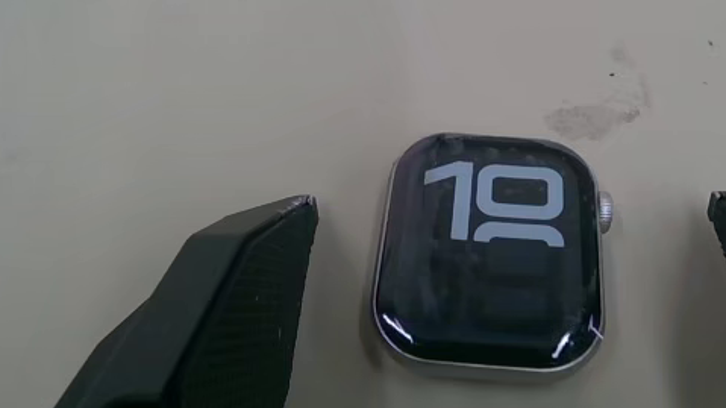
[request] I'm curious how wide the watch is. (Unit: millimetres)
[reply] around 36 millimeters
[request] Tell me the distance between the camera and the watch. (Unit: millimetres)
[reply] around 93 millimeters
